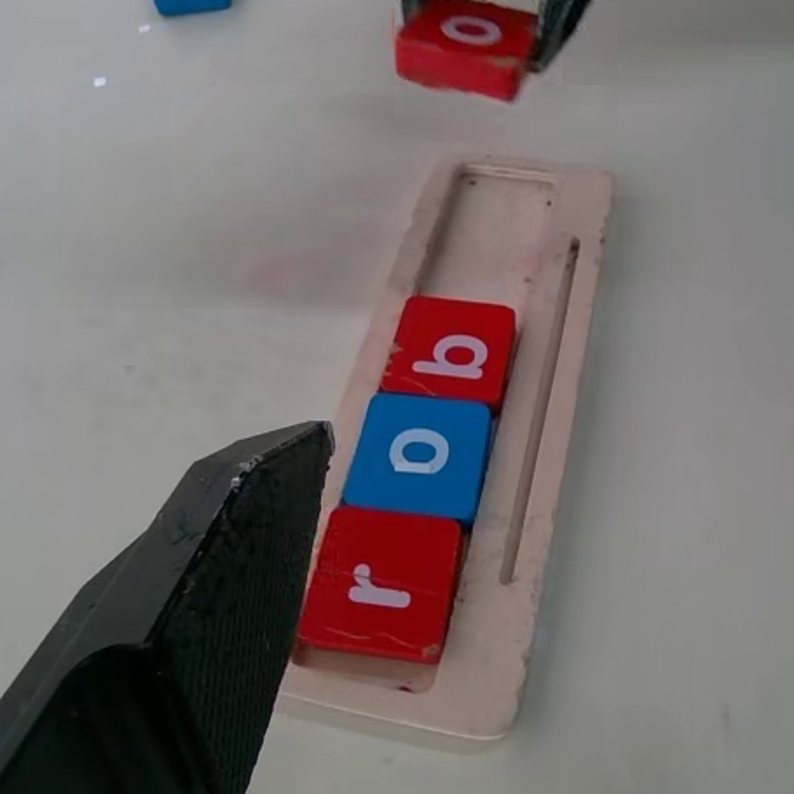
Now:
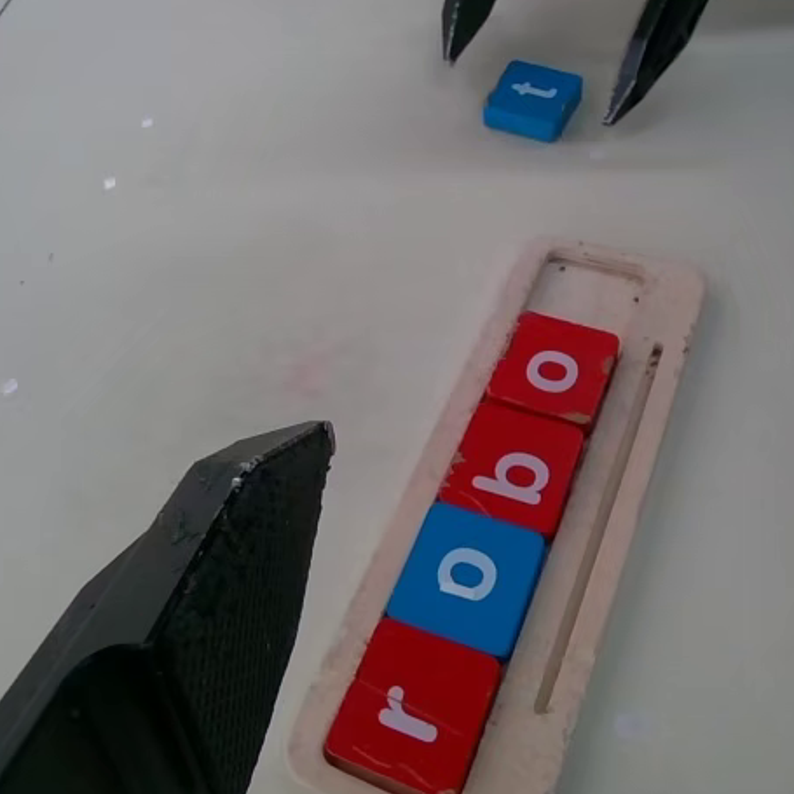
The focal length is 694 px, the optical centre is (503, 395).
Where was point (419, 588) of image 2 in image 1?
[373, 472]
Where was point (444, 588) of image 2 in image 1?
[398, 468]
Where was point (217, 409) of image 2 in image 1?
[191, 290]
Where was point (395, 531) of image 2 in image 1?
[352, 415]
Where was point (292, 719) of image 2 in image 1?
hidden
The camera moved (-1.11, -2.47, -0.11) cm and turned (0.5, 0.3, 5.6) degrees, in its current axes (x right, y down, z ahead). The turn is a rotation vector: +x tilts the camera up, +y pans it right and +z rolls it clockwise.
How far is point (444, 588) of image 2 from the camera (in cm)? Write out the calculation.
In image 1: (398, 468)
Lens distortion: small
Corrected for the turn = (398, 468) rotated by (-0.5, -0.3, -5.6) degrees = (402, 484)
Parallax in y = 484 − 588 = -104 px
Pixels from centre = 484 − 395 = 89 px
Depth = (focal length × move down − pixels from centre × move ahead) ÷ parallax = (694 × (-2.47) − 89 × (-0.11)) ÷ (-104) = (-1714.18 − (-9.79)) ÷ (-104) = -1704.39 ÷ (-104) = 16.4 cm
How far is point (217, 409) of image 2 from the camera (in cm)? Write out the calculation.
In image 1: (191, 290)
Lens distortion: small
Corrected for the turn = (191, 290) rotated by (-0.5, -0.3, -5.6) degrees = (178, 327)
Parallax in y = 327 − 409 = -82 px
Pixels from centre = 327 − 395 = -68 px
Depth = (focal length × move down − pixels from centre × move ahead) ÷ parallax = (694 × (-2.47) − (-68) × (-0.11)) ÷ (-82) = (-1714.18 − 7.48) ÷ (-82) = -1721.66 ÷ (-82) = 21.0 cm
